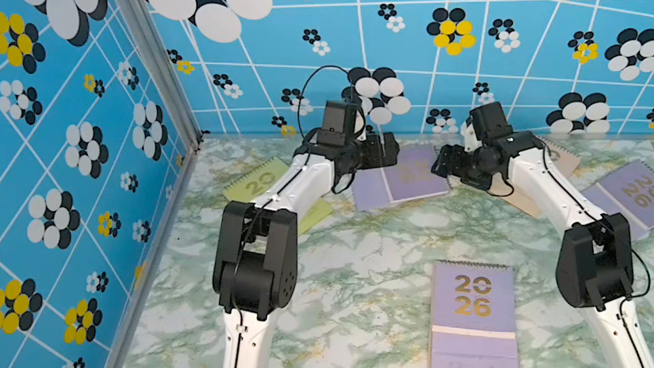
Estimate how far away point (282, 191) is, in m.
0.683
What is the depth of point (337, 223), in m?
1.073
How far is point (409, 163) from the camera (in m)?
1.161
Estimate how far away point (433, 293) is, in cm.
94.7
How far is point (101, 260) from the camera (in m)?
0.921
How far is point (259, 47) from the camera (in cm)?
107.7
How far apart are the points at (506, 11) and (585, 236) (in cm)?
53.9
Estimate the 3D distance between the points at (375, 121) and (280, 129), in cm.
24.2
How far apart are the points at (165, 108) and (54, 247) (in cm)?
44.8
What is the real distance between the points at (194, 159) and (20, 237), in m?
0.521
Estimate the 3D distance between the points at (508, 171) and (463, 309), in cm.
27.4
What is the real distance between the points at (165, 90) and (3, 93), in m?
0.442
